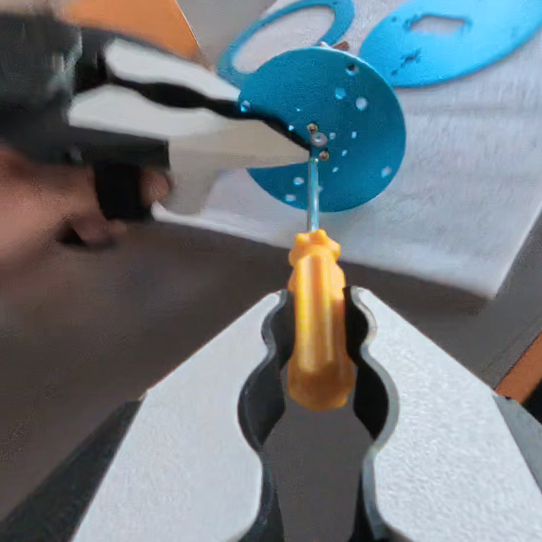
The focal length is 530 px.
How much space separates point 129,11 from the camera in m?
0.491

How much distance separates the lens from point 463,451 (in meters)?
0.077

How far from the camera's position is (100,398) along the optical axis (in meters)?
0.265

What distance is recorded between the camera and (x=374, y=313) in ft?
0.383

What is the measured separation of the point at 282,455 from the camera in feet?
0.648

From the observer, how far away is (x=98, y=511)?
2.87 inches
